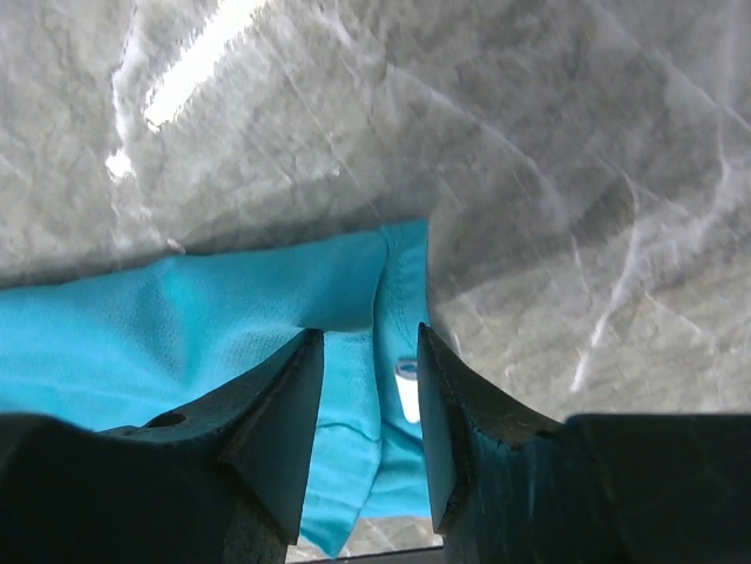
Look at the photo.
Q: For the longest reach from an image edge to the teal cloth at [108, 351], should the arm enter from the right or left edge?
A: Right.
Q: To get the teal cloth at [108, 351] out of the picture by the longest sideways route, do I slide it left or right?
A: Right.
